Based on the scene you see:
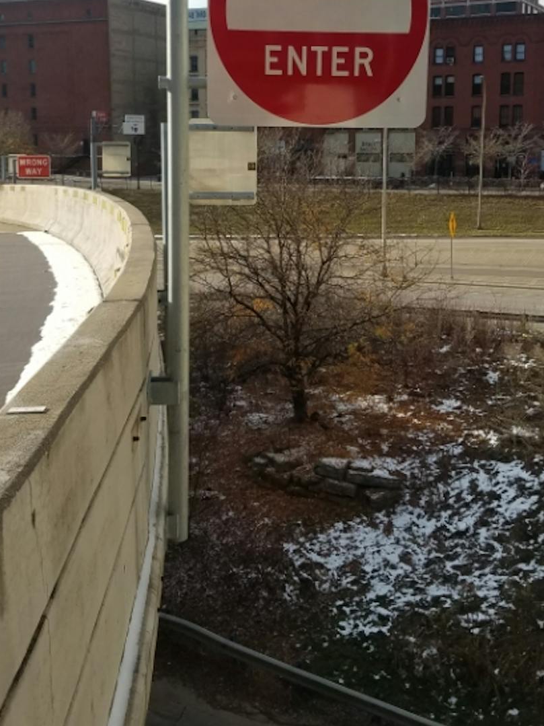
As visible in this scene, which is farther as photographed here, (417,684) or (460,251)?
(460,251)

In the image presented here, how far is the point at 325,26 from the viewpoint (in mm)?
3515

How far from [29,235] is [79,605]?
1788 centimetres

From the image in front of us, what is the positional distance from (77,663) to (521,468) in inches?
607

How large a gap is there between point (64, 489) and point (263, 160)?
78.0ft

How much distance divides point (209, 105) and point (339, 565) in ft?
43.9

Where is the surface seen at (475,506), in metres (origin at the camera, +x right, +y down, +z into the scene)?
(3.76, 2.61, 16.81)

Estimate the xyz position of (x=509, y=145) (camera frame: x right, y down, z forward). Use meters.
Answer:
(17.50, -15.96, 64.02)

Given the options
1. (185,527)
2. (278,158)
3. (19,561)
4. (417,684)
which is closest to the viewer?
(19,561)

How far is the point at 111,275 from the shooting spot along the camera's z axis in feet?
33.3

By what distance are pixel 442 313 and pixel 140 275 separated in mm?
17774

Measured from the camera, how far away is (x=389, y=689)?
13908mm

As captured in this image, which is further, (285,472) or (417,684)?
(285,472)

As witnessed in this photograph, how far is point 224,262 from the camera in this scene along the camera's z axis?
66.0ft

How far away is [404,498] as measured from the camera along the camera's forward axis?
17.3 meters

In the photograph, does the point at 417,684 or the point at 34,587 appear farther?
the point at 417,684

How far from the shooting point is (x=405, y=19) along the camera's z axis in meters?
3.52

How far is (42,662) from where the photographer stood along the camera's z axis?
2.64 meters

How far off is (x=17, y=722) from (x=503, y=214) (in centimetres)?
4792

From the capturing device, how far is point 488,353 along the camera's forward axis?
21.5 m

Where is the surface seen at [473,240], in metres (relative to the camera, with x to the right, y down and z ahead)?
(9.15, -5.54, 39.94)

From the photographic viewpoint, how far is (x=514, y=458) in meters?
17.8

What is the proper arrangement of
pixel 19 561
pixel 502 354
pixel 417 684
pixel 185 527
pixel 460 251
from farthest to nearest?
1. pixel 460 251
2. pixel 502 354
3. pixel 417 684
4. pixel 185 527
5. pixel 19 561
